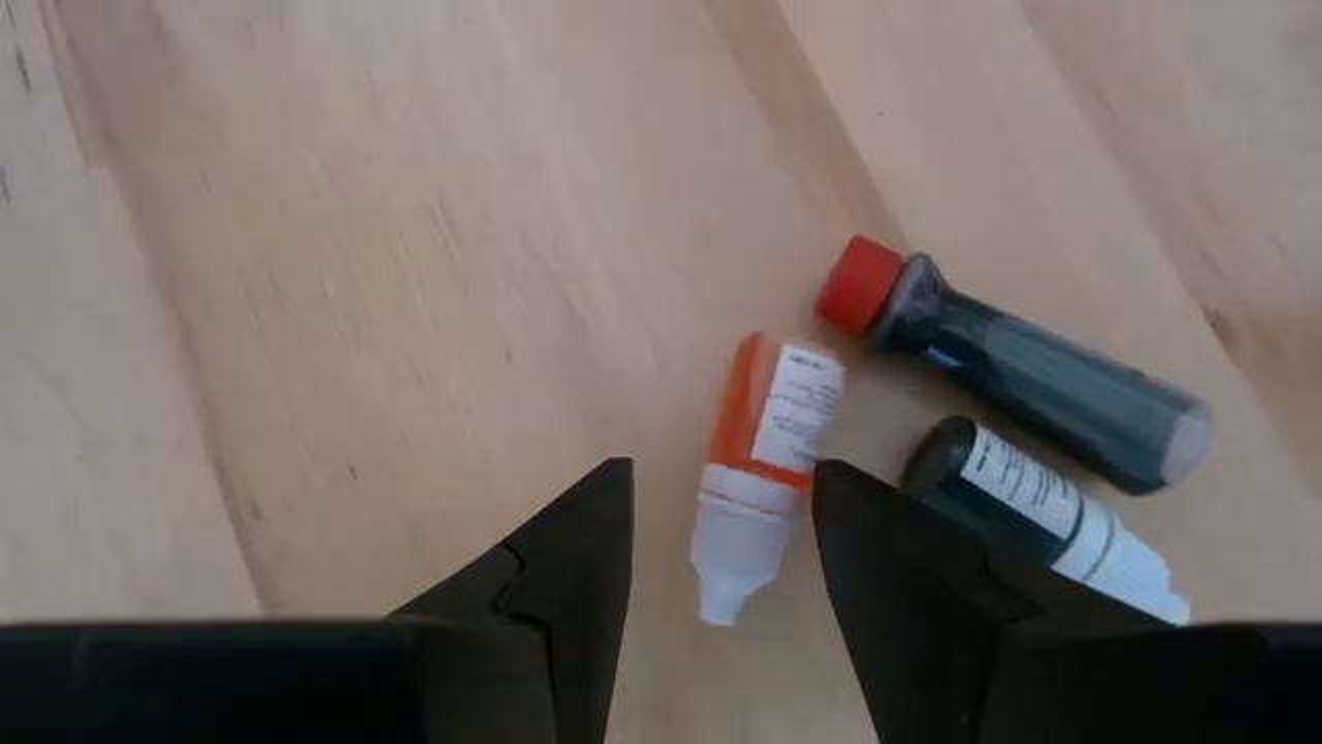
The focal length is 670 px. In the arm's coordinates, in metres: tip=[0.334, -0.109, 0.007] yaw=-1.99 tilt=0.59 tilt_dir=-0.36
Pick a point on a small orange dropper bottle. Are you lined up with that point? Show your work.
Small orange dropper bottle: pixel (761, 466)
Going straight down, the gripper lands at: (728, 494)
Gap right in the picture ≈ 0.005 m
Gap up in the picture ≈ 0.004 m
Picture right, in the arm's axes = (cos(yaw), sin(yaw)) = (cos(-1.99), sin(-1.99)) = (-0.407, -0.913)
Picture up, in the arm's axes = (-sin(yaw), cos(yaw)) = (0.913, -0.407)
Move = gap right · picture right + gap up · picture up = 0.005 · (-0.407, -0.913) + 0.004 · (0.913, -0.407) = (0.002, -0.006) m
New position = tip + move = (0.334, -0.109) + (0.002, -0.006) = (0.336, -0.115) m
Distance to move = √(0.002² + (-0.006)²) = 0.006 m
Lined up (within 0.02 m)? 0.006 < 0.02, so yes
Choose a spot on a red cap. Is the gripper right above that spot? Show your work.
Red cap: pixel (860, 286)
Going straight down, the gripper lands at: (728, 494)
Gap right in the picture ≈ 0.023 m
Gap up in the picture ≈ 0.035 m
Picture right, in the arm's axes = (cos(yaw), sin(yaw)) = (cos(-1.99), sin(-1.99)) = (-0.407, -0.913)
Picture up, in the arm's axes = (-sin(yaw), cos(yaw)) = (0.913, -0.407)
Move = gap right · picture right + gap up · picture up = 0.023 · (-0.407, -0.913) + 0.035 · (0.913, -0.407) = (0.023, -0.035) m
New position = tip + move = (0.334, -0.109) + (0.023, -0.035) = (0.357, -0.144) m
Distance to move = √(0.023² + (-0.035)²) = 0.042 m
Lined up (within 0.02 m)? 0.042 ≥ 0.02, so no
